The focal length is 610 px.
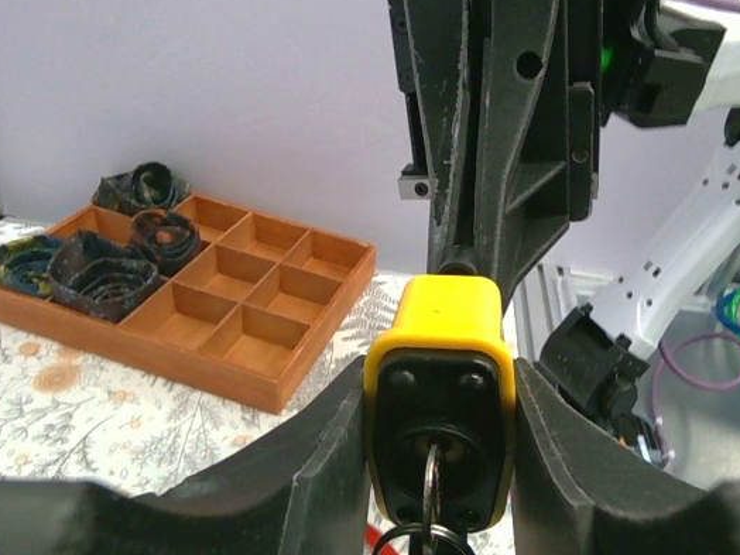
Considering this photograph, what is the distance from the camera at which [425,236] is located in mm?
855

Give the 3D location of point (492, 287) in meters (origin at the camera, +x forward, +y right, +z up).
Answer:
(0.134, 0.028, -0.002)

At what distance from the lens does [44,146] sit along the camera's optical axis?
84.3 cm

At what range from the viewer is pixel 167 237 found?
2.357ft

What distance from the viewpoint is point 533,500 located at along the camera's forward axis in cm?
9.0

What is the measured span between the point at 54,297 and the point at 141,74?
0.295 metres

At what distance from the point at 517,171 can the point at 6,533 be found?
190 mm

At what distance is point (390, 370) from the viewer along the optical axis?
0.371 feet

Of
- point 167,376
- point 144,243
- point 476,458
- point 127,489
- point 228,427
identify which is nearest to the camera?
point 476,458

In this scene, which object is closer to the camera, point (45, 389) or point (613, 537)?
point (613, 537)

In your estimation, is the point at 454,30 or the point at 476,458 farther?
the point at 454,30

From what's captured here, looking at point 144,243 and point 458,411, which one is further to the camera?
point 144,243

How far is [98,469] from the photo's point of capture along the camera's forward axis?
550 millimetres

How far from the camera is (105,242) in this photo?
0.684 meters

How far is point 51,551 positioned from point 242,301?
2.113 feet

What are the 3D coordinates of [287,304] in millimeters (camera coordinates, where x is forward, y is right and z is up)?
(735, -94, -32)

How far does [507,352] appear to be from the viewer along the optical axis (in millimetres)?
112

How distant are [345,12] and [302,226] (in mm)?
261

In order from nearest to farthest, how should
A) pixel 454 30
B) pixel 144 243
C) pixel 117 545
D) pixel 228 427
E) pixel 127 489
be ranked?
pixel 117 545 < pixel 454 30 < pixel 127 489 < pixel 228 427 < pixel 144 243

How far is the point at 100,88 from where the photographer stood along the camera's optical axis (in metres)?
0.788

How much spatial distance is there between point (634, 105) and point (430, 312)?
0.762 ft

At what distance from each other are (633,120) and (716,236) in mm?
226

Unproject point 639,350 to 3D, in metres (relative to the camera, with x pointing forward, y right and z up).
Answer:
(0.496, 0.232, -0.063)
